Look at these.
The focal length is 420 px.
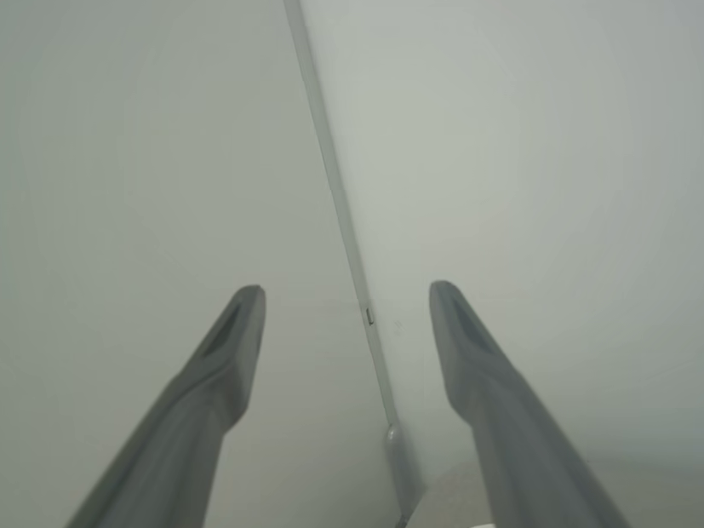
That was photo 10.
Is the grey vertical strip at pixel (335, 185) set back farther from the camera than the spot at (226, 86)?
Yes
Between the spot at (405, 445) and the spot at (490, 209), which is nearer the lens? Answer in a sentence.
Of the two, the spot at (490, 209) and the spot at (405, 445), the one nearest the camera is the spot at (490, 209).
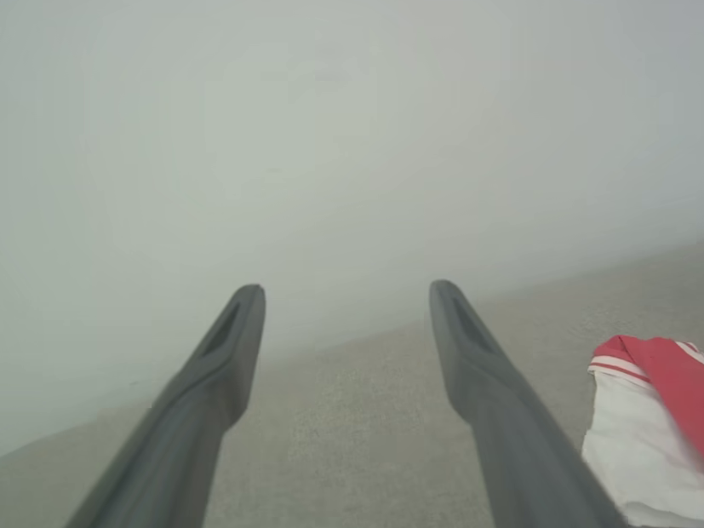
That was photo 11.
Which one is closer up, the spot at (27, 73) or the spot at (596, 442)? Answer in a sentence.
Weighing the spot at (27, 73) against the spot at (596, 442) for camera distance, the nearer is the spot at (596, 442).
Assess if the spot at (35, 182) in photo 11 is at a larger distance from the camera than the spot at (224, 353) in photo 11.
Yes
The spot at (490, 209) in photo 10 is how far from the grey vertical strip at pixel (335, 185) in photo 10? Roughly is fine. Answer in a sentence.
The 3D distance between the grey vertical strip at pixel (335, 185) in photo 10 and the spot at (490, 209) in photo 10 comes to 223 mm.
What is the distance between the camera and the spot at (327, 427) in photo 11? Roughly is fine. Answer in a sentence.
The camera sees the spot at (327, 427) in photo 11 at a depth of 325 mm.
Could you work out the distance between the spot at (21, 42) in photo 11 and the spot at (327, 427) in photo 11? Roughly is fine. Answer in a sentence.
Measured in 3D, the distance from the spot at (21, 42) in photo 11 to the spot at (327, 427) in photo 11 is 489 mm.
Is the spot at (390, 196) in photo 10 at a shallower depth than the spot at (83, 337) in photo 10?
No
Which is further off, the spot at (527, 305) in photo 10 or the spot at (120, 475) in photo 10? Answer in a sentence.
Between the spot at (527, 305) in photo 10 and the spot at (120, 475) in photo 10, the object deeper in the scene is the spot at (527, 305) in photo 10.
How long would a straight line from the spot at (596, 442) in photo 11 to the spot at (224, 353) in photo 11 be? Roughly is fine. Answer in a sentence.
The straight-line distance between the spot at (596, 442) in photo 11 and the spot at (224, 353) in photo 11 is 266 mm.
